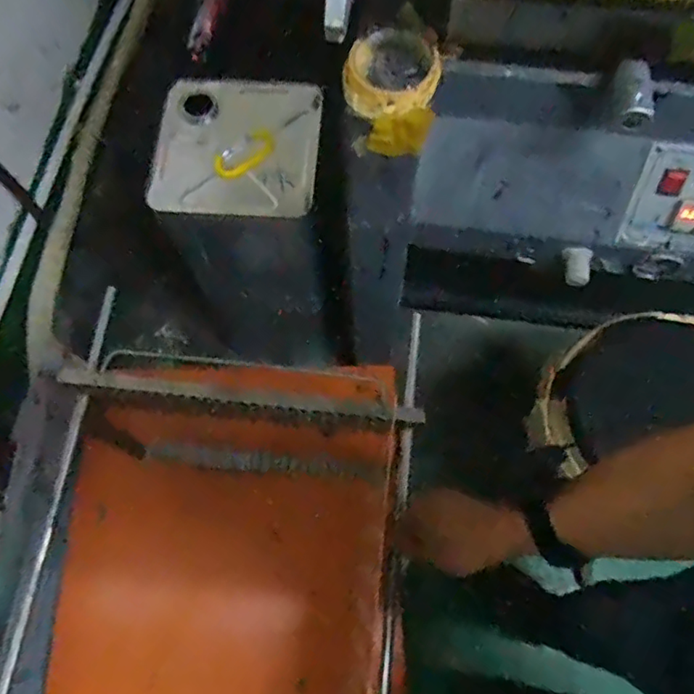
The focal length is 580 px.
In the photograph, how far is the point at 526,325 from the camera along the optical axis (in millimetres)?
960

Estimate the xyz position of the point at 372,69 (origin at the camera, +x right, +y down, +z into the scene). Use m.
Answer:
(0.026, -0.276, 0.574)

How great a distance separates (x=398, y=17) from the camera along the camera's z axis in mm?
558

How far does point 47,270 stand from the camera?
4.373 ft

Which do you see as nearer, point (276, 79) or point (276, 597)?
point (276, 79)

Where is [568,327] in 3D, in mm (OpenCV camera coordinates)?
(353, -31, 921)

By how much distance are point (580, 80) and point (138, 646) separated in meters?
1.02

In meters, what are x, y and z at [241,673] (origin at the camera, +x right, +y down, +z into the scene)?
(-0.184, 0.569, 1.007)

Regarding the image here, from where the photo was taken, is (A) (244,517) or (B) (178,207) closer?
(B) (178,207)

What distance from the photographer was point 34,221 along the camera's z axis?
1289mm

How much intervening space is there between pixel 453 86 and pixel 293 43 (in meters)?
0.26

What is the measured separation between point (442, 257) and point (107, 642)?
2.666ft

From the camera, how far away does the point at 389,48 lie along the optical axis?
0.56 m

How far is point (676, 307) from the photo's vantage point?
83.6cm

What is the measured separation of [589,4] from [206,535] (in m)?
0.94

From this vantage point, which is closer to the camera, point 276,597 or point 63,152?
point 276,597

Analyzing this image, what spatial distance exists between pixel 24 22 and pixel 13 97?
0.16 meters

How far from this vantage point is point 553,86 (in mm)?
569

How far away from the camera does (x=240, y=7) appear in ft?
2.53

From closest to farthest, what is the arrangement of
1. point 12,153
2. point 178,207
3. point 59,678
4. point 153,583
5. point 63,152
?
point 178,207, point 59,678, point 153,583, point 12,153, point 63,152

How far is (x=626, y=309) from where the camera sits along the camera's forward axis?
0.86m

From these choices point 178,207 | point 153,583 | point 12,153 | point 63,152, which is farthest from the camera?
point 63,152

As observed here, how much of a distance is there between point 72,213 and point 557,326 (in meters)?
1.16
